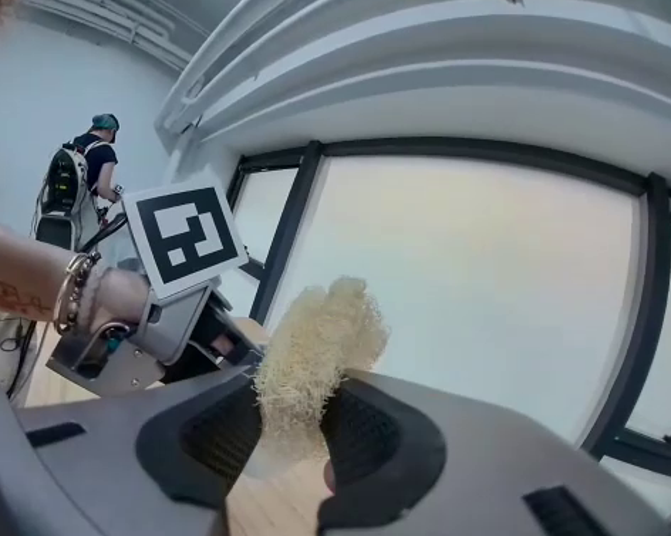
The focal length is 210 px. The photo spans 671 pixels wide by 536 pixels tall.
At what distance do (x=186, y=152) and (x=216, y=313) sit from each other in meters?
2.62

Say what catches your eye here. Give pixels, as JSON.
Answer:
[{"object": "scrubber", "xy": [314, 349]}]

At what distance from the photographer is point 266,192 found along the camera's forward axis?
1.44m

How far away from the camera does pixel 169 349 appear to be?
0.09m

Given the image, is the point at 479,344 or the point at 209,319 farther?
the point at 479,344

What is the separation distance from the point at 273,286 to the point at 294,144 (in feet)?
3.10

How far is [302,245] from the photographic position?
4.018ft

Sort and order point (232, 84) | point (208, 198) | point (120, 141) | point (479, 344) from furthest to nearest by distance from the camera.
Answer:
point (120, 141) > point (232, 84) > point (479, 344) > point (208, 198)

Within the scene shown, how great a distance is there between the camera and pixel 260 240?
4.516ft

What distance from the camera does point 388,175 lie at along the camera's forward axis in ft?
3.33

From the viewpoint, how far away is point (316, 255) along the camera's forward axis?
1.16 m

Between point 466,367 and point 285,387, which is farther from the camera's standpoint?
point 466,367

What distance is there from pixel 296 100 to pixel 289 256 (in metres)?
0.86

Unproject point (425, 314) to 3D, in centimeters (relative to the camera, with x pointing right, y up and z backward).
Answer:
(35.3, -18.1, -82.5)

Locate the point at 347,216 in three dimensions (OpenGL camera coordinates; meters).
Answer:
(0.066, 0.262, -1.100)

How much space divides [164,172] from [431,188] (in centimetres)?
256.1

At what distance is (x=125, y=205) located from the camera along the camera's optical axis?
77mm

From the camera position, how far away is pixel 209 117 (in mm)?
1452
